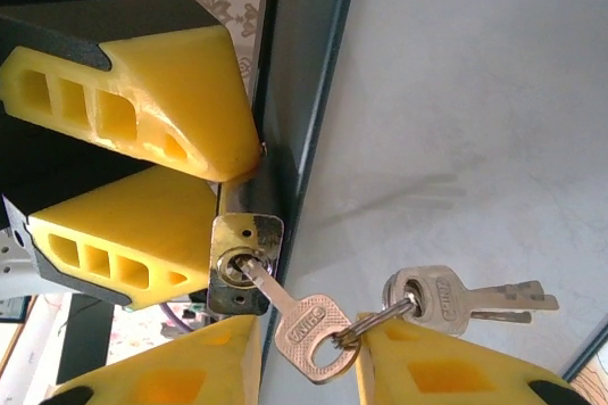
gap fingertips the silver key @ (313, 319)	15 mm.
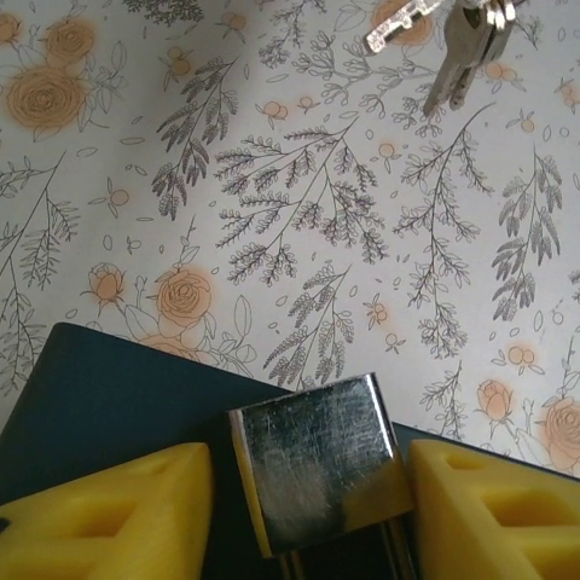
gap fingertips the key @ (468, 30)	104 mm.
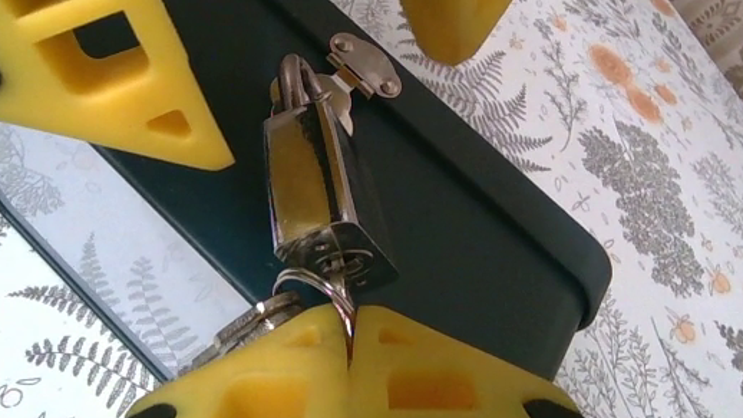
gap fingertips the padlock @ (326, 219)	22 mm.
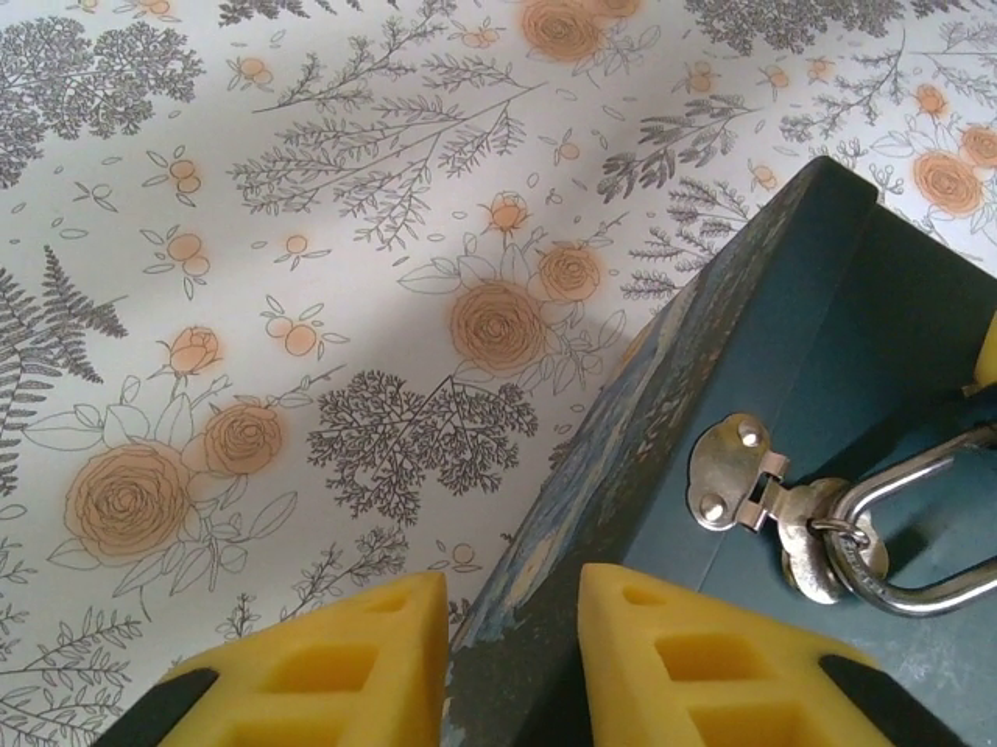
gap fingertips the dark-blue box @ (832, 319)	83 mm.
